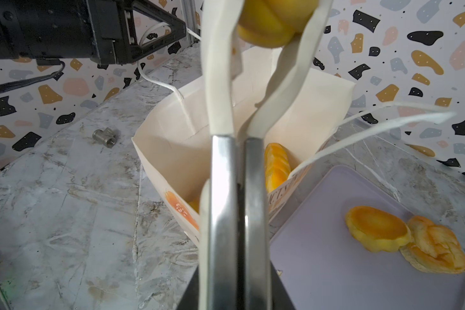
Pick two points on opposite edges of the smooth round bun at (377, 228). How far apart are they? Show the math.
Actual size ≈ 6.8 cm
Edges: (369, 250), (384, 211)
Apparent size = √((384 - 369)² + (250 - 211)²) = 42 px
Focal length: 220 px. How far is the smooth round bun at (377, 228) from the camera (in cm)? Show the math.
Depth = focal length · actual size / apparent size = 220 · 6.8 / 42 = 35.6 cm
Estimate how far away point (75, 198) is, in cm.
44.5
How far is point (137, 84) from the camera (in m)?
0.64
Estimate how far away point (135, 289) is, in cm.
35.7
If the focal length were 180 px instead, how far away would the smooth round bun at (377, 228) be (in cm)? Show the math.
Depth = focal length · actual size / apparent size = 180 · 6.8 / 42 = 29.1 cm
